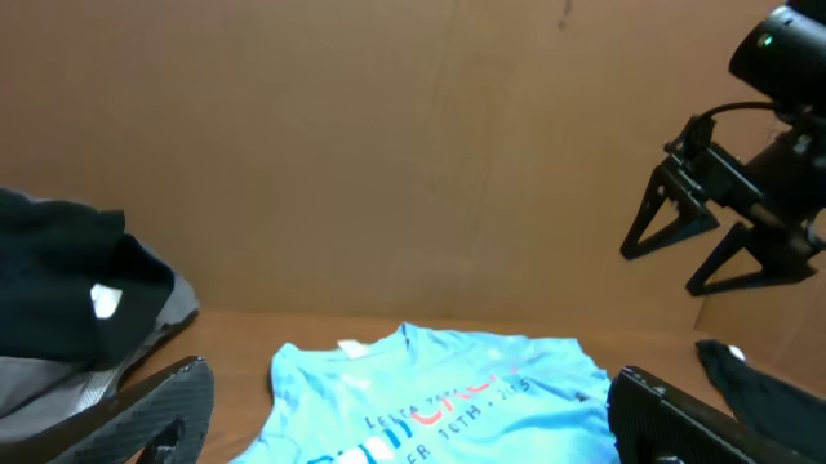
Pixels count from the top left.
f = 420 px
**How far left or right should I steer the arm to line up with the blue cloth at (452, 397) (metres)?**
Approximately 0.045 m to the right.

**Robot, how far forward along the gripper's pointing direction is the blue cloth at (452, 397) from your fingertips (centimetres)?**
Approximately 29.1 cm.

